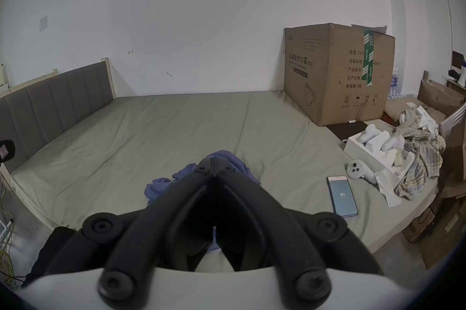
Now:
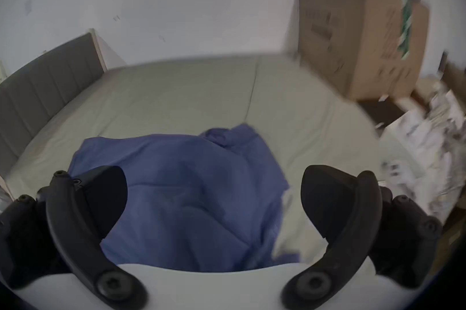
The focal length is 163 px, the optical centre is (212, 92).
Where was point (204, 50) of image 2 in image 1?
[205, 88]
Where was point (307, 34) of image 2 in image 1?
[290, 75]
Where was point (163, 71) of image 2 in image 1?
[171, 102]
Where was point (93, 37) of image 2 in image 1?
[107, 65]
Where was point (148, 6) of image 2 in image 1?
[160, 46]
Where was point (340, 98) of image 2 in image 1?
[313, 124]
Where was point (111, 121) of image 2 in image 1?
[131, 137]
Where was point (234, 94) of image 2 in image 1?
[230, 121]
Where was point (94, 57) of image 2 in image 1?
[106, 84]
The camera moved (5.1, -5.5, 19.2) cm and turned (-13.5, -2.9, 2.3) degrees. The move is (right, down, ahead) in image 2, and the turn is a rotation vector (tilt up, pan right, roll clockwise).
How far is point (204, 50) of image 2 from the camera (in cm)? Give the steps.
In image 1: (205, 88)
Lens distortion: small
Corrected for the turn = (205, 88) rotated by (13.5, 2.9, -2.3) degrees = (212, 49)
Parallax in x = 212 − 204 = 8 px, too small to triangulate
Depth ≈ 105.6 cm
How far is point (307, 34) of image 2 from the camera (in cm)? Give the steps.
In image 1: (290, 75)
Lens distortion: too large to triangulate
Depth ≈ 79.5 cm
